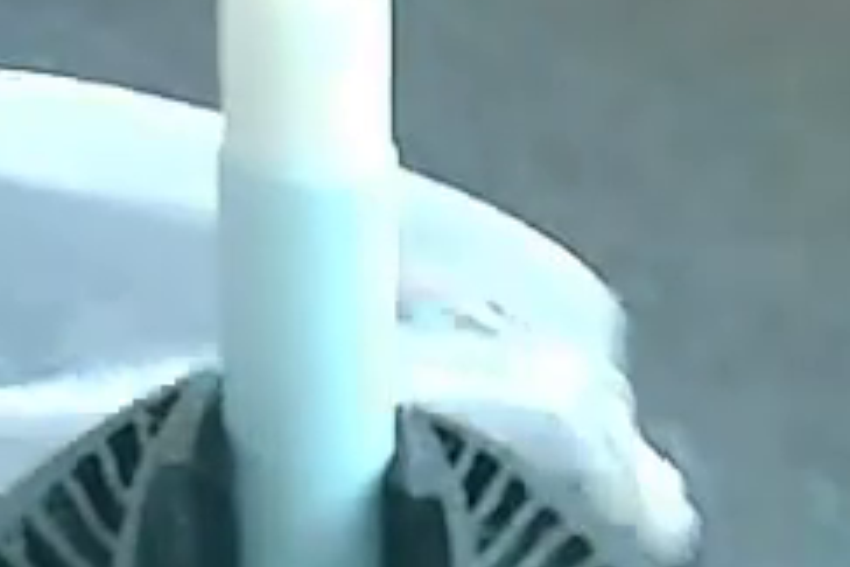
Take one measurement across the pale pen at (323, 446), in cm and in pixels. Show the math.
Actual size ~ 1.3 cm
Edge pixels: (232, 446), (393, 446)
Size in the image = 393 - 232 = 161 px
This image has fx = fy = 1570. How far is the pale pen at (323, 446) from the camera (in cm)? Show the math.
Depth = focal length * actual size / size in the image = 1570 * 1.3 / 161 = 12.7 cm
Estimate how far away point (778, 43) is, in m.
0.48
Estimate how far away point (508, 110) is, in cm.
47.1
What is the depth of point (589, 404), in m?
0.20
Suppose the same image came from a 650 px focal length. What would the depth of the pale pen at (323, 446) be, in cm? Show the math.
Depth = focal length * actual size / size in the image = 650 * 1.3 / 161 = 5.2 cm
